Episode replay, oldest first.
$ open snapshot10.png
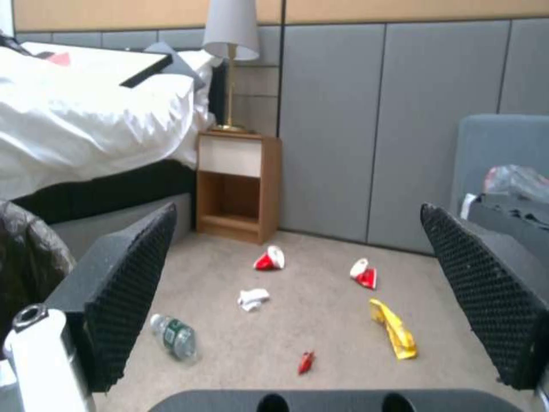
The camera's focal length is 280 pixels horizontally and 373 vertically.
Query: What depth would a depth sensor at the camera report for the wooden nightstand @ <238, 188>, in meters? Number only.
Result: 1.85
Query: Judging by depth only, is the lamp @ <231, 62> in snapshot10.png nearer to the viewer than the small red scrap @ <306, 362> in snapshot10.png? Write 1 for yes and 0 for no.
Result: 0
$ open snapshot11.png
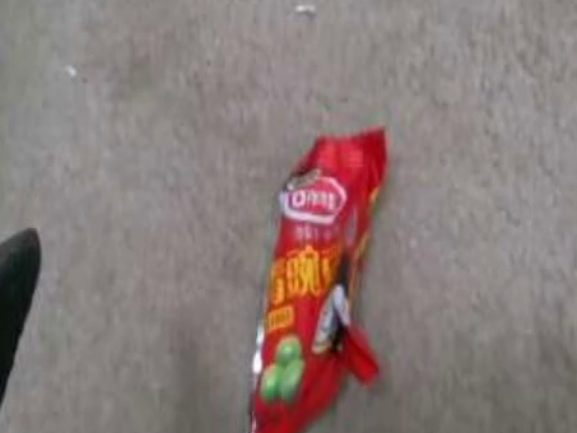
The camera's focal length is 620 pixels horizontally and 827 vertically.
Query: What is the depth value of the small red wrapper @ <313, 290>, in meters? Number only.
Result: 0.19
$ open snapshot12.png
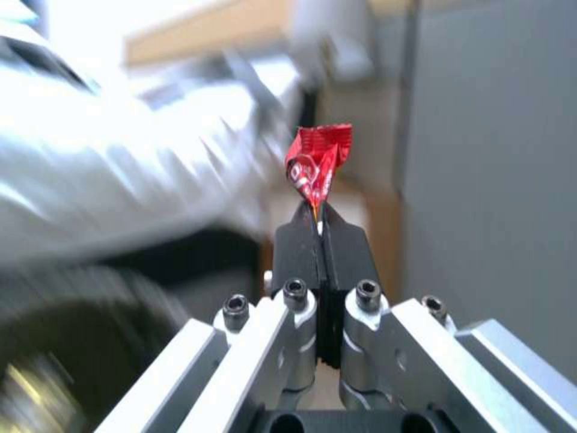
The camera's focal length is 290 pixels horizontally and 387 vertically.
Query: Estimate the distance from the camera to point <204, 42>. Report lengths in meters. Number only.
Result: 1.69
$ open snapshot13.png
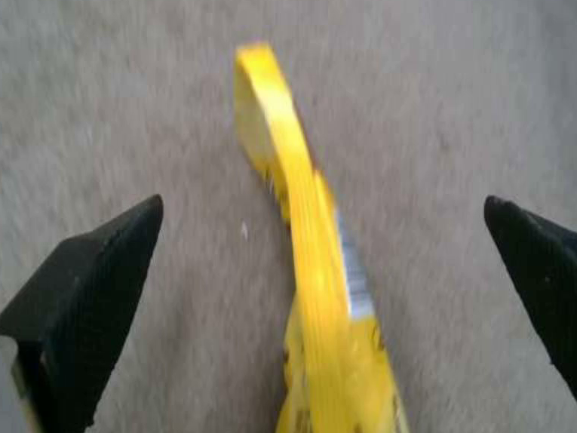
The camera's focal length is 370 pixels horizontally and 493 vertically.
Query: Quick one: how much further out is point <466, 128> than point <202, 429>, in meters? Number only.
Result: 0.15
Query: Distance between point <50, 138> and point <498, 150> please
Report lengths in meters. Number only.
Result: 0.31
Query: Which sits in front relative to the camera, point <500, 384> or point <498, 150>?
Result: point <500, 384>
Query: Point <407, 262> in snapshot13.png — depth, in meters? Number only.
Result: 0.21
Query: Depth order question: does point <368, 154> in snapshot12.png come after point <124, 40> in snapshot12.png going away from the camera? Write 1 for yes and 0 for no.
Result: 0
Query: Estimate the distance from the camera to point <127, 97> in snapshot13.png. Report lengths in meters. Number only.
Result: 0.18
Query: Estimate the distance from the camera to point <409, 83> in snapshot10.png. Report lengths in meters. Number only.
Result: 1.47
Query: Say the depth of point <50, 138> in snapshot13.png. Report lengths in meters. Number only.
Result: 0.16
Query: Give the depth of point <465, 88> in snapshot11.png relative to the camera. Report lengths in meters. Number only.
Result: 0.20
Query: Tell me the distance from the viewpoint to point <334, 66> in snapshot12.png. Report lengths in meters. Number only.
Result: 1.11
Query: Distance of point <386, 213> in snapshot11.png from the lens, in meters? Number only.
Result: 0.19
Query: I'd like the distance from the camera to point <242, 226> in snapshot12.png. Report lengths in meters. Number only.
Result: 0.95
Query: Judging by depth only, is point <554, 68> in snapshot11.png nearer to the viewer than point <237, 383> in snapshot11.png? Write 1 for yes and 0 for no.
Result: 0
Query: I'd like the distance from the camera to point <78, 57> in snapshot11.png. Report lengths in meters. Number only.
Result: 0.21
